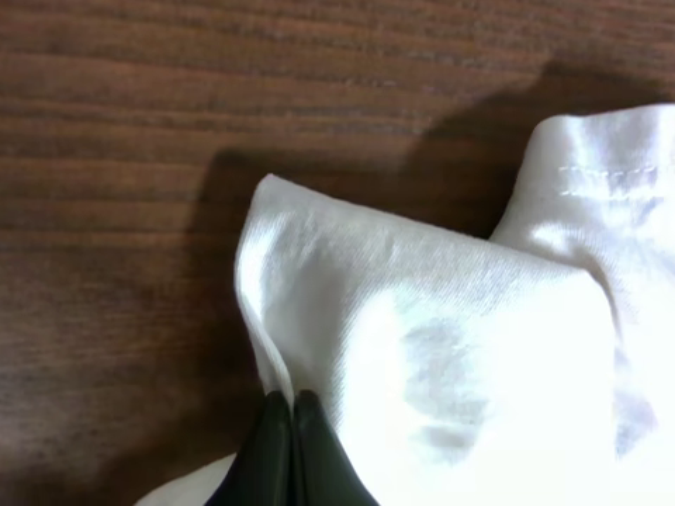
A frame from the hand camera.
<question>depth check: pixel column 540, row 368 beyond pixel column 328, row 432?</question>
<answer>Yes.</answer>
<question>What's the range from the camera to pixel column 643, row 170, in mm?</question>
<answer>111 mm.</answer>
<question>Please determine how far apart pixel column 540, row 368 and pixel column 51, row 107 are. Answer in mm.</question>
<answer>I'd say 111 mm.</answer>
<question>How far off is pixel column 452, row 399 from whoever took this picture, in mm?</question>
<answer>About 99 mm from the camera.</answer>
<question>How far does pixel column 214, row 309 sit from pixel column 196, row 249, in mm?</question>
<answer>14 mm</answer>
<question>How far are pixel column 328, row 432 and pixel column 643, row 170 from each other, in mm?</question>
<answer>Approximately 94 mm.</answer>
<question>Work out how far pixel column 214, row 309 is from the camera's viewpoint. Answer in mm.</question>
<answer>Depth: 100 mm.</answer>
